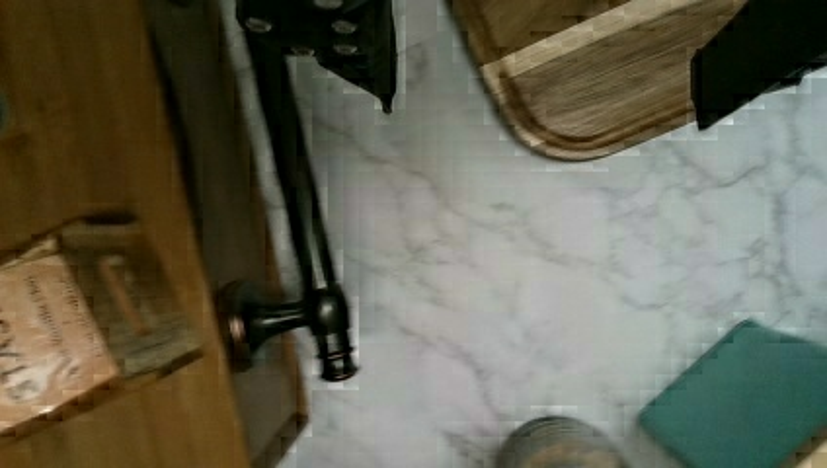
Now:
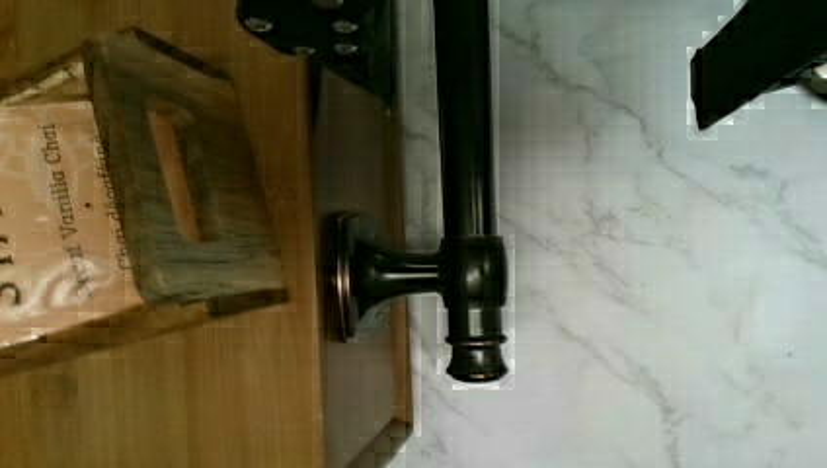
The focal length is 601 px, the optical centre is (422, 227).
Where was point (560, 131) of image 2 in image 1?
[379, 193]
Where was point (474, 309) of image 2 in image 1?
[331, 333]
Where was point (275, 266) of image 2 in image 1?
[191, 335]
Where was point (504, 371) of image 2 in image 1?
[357, 369]
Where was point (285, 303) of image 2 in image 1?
[202, 356]
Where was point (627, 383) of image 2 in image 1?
[449, 358]
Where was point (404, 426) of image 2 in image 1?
[303, 416]
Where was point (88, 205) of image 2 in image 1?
[65, 323]
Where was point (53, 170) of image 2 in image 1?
[38, 305]
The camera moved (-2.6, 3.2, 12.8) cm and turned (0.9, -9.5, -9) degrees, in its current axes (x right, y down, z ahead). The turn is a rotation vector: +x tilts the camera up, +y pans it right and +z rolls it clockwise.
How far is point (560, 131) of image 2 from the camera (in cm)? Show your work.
Same point in image 1: (379, 193)
Lens distortion: small
Without the rotation = (379, 193) rotated by (-0.9, 9.5, 9) degrees = (484, 204)
Shift in x = 484 - 560 = -76 px
Pixels from centre = 484 - 422 = 62 px
Depth = (focal length * move right - pixels from centre * move ahead) / shift = (601 * (-2.6) - 62 * 12.8) / (-76) = (-1562.6 - 793.6) / (-76) = -2356.2 / (-76) = 31.0 cm
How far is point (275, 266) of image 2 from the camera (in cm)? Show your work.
Same point in image 1: (191, 335)
Lens distortion: small
Without the rotation = (191, 335) rotated by (-0.9, 9.5, 9) degrees = (285, 311)
Shift in y = 311 - 266 = 45 px
Pixels from centre = 311 - 227 = 84 px
Depth = (focal length * move down - pixels from centre * move ahead) / shift = (601 * 3.2 - 84 * 12.8) / 45 = (1923.2 - 1075.2) / 45 = 848 / 45 = 18.8 cm
